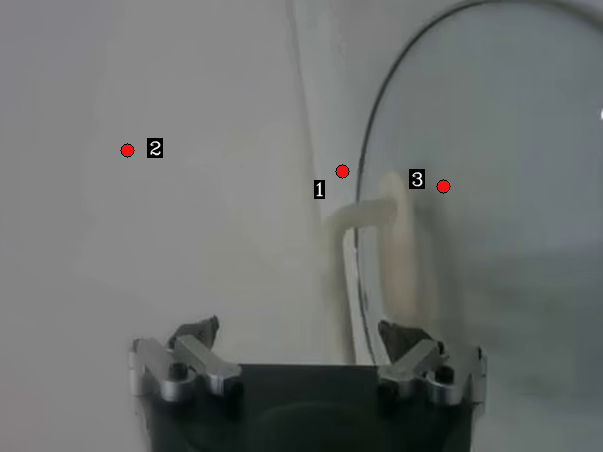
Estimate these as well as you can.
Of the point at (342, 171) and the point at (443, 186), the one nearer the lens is the point at (443, 186).
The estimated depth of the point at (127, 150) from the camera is 20 inches.
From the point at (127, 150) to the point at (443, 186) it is 16 inches.
